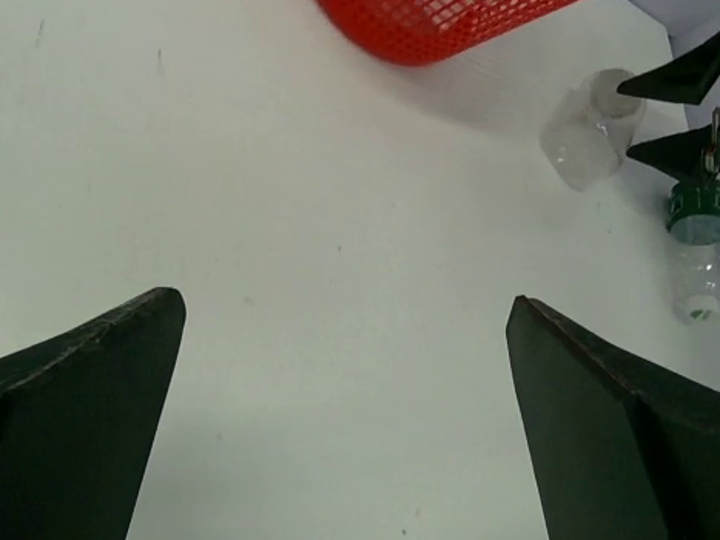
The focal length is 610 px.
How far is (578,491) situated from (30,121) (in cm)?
30.7

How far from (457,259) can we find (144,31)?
27.3cm

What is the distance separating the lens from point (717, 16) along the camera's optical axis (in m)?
0.836

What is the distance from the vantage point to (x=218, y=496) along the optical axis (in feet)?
1.058

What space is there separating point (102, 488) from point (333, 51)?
0.389 metres

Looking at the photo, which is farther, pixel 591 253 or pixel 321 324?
pixel 591 253

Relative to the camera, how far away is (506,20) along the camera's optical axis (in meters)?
0.413

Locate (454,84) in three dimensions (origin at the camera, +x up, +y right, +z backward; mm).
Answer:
(162, 82, -520)

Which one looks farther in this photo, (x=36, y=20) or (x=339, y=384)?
(x=339, y=384)

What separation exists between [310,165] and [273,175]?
0.102 ft

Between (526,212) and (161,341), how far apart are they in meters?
0.454

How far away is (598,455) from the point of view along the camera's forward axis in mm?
93

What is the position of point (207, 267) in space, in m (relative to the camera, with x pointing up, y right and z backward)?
(0.002, -0.087, -0.346)

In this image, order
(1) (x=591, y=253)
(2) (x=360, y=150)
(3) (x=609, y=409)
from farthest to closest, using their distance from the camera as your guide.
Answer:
(1) (x=591, y=253), (2) (x=360, y=150), (3) (x=609, y=409)

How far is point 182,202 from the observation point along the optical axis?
345mm

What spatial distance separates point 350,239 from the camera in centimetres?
41.3

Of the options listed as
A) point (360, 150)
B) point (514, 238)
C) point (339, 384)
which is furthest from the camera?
point (514, 238)

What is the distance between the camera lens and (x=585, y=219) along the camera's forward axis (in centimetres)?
60.1

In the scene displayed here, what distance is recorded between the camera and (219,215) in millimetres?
357

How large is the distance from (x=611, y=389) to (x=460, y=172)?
0.426 meters

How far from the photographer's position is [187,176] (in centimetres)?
35.0

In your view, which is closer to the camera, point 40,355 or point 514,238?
point 40,355

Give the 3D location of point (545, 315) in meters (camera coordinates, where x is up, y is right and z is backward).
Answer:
(-0.009, 0.038, -0.124)
